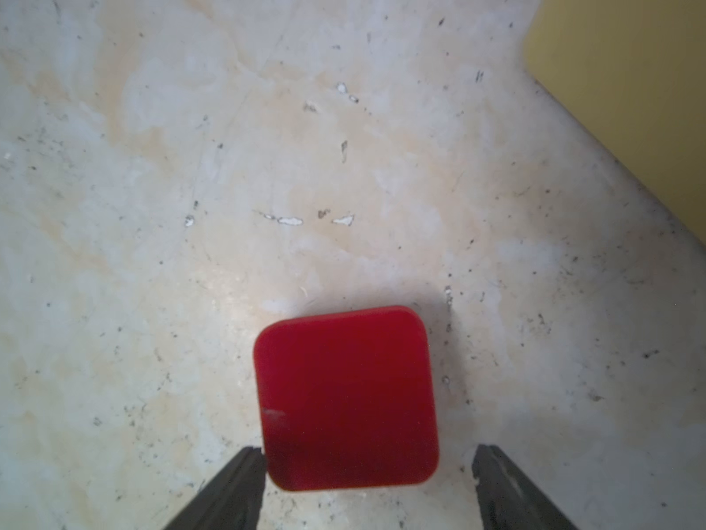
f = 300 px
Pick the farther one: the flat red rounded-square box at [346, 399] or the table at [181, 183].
It would be the table.
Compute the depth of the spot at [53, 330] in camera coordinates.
I'd estimate 13.4 cm.
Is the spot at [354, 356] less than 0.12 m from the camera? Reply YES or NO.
YES
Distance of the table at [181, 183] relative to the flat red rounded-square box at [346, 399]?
Somewhere around 10.3 cm.
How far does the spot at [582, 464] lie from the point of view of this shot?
Maybe 9.8 cm.
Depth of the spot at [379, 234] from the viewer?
Roughly 11.2 cm.
